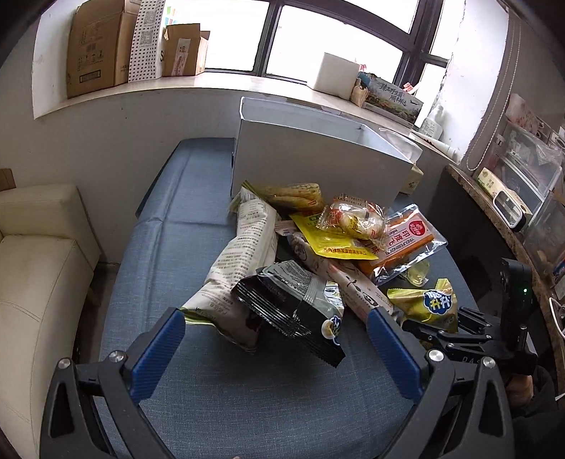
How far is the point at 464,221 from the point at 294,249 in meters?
1.115

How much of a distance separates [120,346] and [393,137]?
0.626m

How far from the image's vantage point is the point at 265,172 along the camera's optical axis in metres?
0.300

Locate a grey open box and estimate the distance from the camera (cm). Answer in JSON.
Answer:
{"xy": [317, 165], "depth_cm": 30.1}

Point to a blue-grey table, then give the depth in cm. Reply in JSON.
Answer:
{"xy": [209, 391], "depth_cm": 13.9}

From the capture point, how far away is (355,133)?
0.471m

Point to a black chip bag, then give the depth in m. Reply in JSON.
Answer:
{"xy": [292, 304], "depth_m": 0.161}

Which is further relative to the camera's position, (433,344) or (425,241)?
(425,241)

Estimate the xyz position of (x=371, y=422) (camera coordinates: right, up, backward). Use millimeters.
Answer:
(88, -183, -137)

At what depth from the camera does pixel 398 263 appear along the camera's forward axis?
0.843 feet

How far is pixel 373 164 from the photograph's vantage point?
0.309 meters

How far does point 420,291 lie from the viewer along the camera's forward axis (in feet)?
0.663

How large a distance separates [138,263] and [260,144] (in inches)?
8.20

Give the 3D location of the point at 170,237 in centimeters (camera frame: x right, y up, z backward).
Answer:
(-13.9, -0.8, -24.7)

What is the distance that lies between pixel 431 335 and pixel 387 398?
0.262 feet

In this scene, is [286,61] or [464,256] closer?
[286,61]

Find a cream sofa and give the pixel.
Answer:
(34, 283)

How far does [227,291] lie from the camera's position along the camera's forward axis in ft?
0.516

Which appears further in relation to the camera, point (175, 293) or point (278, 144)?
point (278, 144)

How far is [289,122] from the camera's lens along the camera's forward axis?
17.17 inches

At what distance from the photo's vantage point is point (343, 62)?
0.663m
